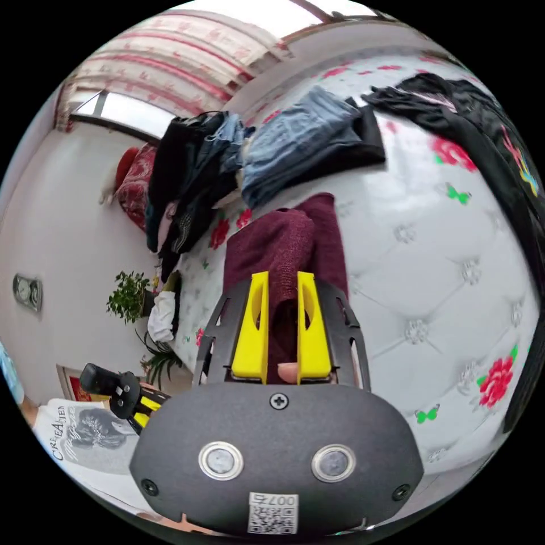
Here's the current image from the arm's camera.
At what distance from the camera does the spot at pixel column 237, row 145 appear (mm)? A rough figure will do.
420 mm
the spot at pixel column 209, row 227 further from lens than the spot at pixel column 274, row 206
Yes
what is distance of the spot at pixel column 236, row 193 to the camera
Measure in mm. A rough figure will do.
555 mm
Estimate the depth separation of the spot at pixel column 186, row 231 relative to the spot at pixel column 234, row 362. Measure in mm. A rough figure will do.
632 mm
